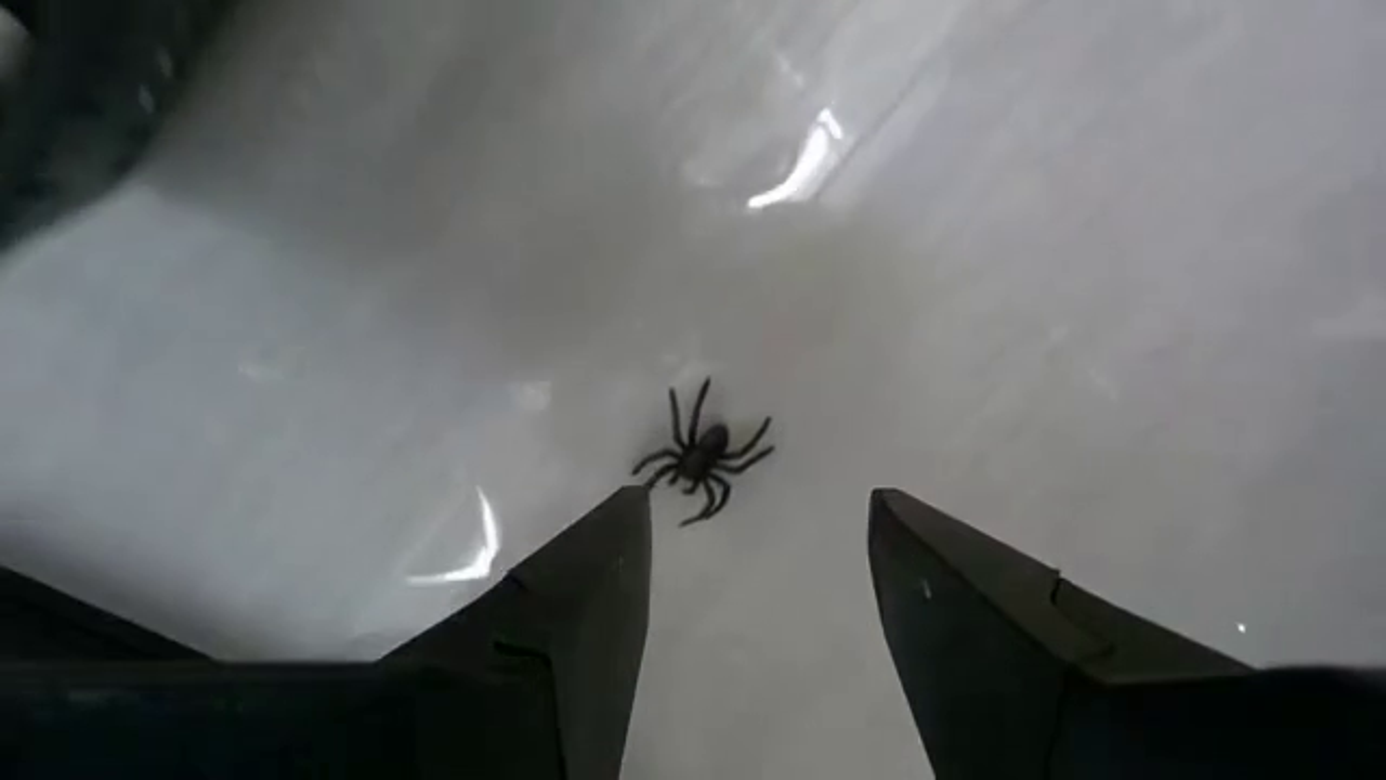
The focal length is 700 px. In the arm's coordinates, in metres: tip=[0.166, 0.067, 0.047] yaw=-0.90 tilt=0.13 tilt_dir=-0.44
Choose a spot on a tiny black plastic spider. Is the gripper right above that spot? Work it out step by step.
Tiny black plastic spider: pixel (704, 458)
Spot straight below the gripper: (716, 413)
Gap right in the image ≈ -0.002 m
Gap up in the image ≈ -0.011 m
Image right, in the arm's axes = (cos(yaw), sin(yaw)) = (cos(-0.90), sin(-0.90)) = (0.622, -0.783)
Image up, in the arm's axes = (-sin(yaw), cos(yaw)) = (0.783, 0.622)
Move = gap right · image right + gap up · image up = -0.002 · (0.622, -0.783) + (-0.011) · (0.783, 0.622) = (-0.010, -0.005) m
Goal = tip + move = (0.166, 0.067) + (-0.010, -0.005) = (0.156, 0.062) m
Distance to move = √((-0.010)² + (-0.005)²) = 0.011 m
Lined up (within 0.02 m)? 0.011 < 0.02, so yes
